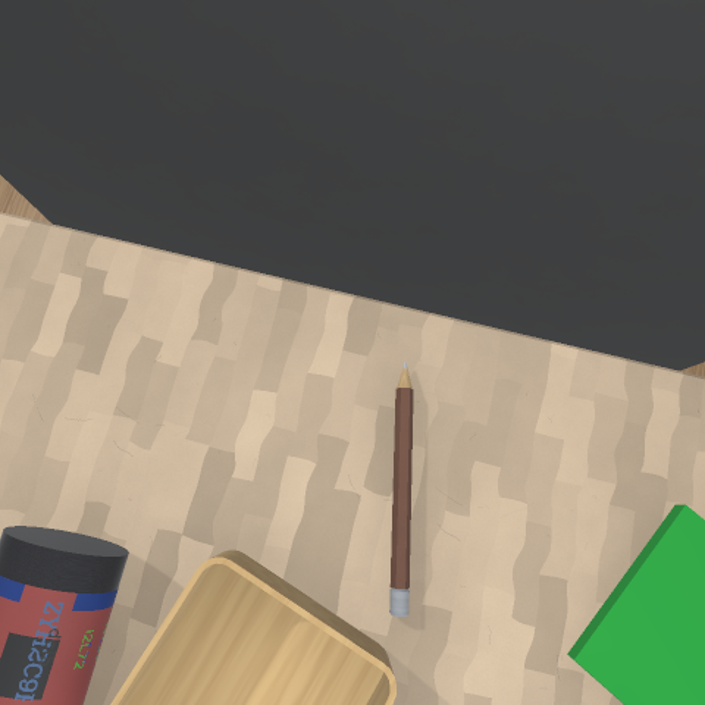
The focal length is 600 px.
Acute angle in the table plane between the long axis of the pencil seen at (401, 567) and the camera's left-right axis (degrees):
87
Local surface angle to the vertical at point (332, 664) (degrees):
90
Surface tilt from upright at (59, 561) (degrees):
70
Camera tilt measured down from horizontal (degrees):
76
